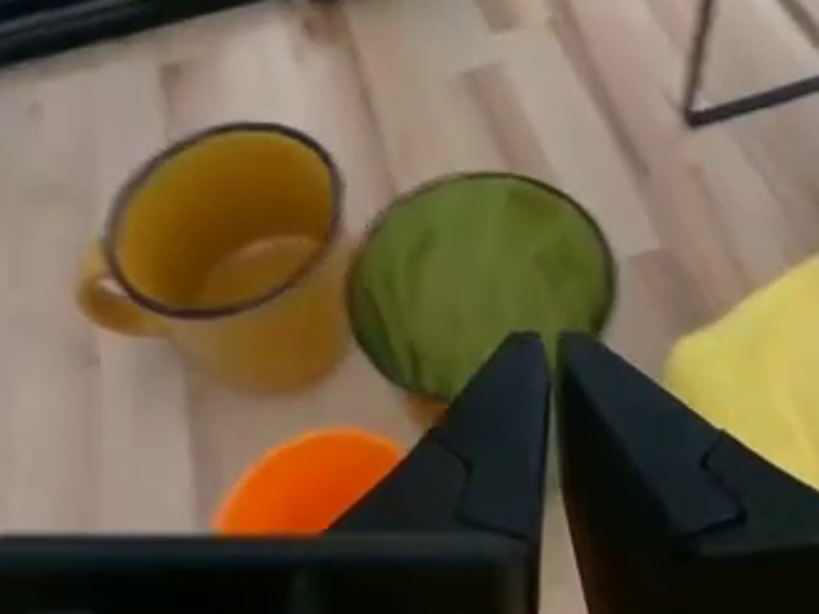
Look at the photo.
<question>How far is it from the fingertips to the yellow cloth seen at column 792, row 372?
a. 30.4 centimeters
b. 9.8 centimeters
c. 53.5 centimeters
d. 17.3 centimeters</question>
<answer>a. 30.4 centimeters</answer>
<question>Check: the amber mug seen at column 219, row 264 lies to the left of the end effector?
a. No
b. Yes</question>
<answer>b. Yes</answer>
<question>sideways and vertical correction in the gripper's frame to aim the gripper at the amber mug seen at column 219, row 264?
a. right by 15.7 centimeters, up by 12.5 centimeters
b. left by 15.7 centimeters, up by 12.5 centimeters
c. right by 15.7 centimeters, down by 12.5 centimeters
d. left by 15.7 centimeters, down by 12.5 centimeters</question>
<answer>d. left by 15.7 centimeters, down by 12.5 centimeters</answer>
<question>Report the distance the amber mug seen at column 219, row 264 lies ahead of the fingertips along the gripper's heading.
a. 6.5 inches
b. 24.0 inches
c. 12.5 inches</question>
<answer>c. 12.5 inches</answer>
